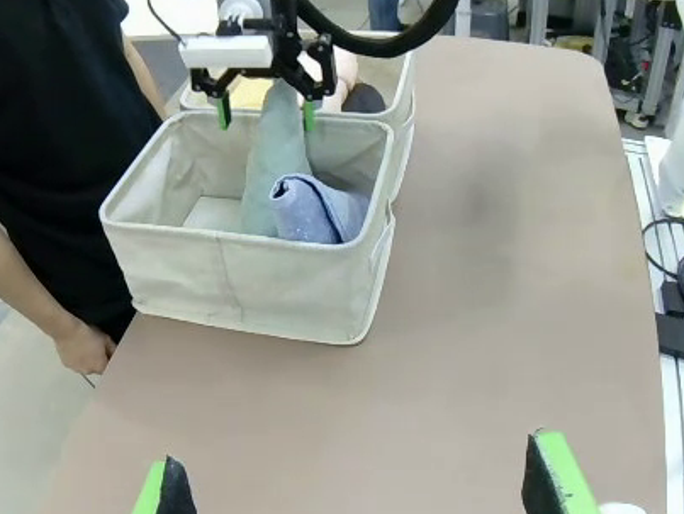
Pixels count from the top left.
Which sits further from the lens, the spot at pixel column 647, row 419 or the spot at pixel column 431, row 163? Use a full sentence.

Checking the spot at pixel column 431, row 163 against the spot at pixel column 647, row 419, the farther from the camera turns out to be the spot at pixel column 431, row 163.

What's the camera depth reading for the black shirt at pixel column 9, row 61? Roughly is fine. Use a full sentence.

The black shirt at pixel column 9, row 61 has a depth from the camera of 62 centimeters.

Estimate the distance between the camera and the spot at pixel column 73, row 67. Roughly is fine. Use a full sentence.

From the lens, the spot at pixel column 73, row 67 is about 70 centimeters away.

depth from camera for the spot at pixel column 530, row 139
Roughly is fine. Use a full sentence.

The estimated depth of the spot at pixel column 530, row 139 from the camera is 90 centimeters.

Need to know if the spot at pixel column 121, row 501 is further from the camera than the spot at pixel column 659, row 106. Write 1 for yes and 0 for no.

0

How far away from the viewer does the baskets at pixel column 245, row 243 sit? Roughly is fine. Use a full sentence.

The distance from the camera to the baskets at pixel column 245, row 243 is 56 centimeters.

Could you estimate how far the spot at pixel column 630, row 469 is from the camera? Roughly is fine. Use a full sentence.

The estimated depth of the spot at pixel column 630, row 469 from the camera is 52 centimeters.

How far is the spot at pixel column 659, row 106 located from the baskets at pixel column 245, row 243? Roughly is fine. Use a full sentence.

The segment joining the spot at pixel column 659, row 106 and the baskets at pixel column 245, row 243 has a length of 252 centimeters.

